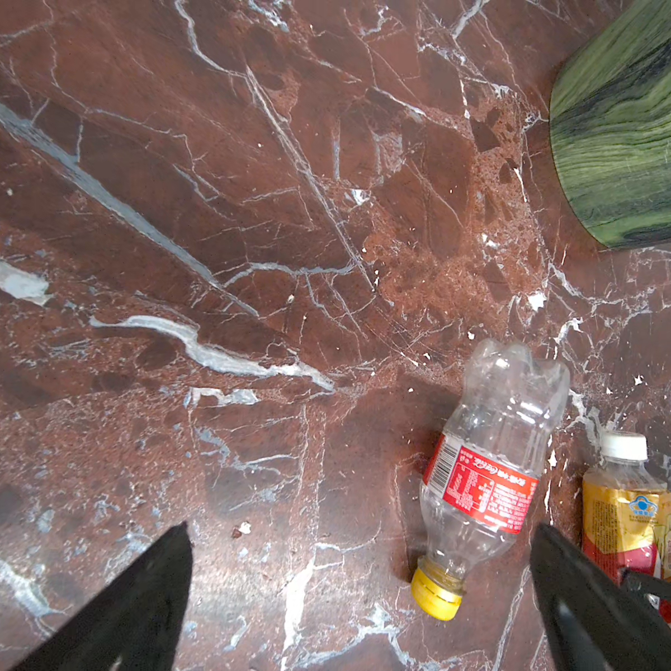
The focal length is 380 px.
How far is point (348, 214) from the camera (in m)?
0.240
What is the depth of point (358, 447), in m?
0.233
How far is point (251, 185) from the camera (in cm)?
21.4
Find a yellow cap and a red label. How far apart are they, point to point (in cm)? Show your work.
Yellow cap: at (438, 602), depth ≈ 22.0 cm
Red label: at (483, 487), depth ≈ 21.0 cm
Offset across the image ≈ 7.1 cm
Depth offset = 22.0 − 21.0 = 1.0 cm
Distance = √(offset across the image² + depth offset²) = √(7.1² + 1.0²) = 7.2 cm
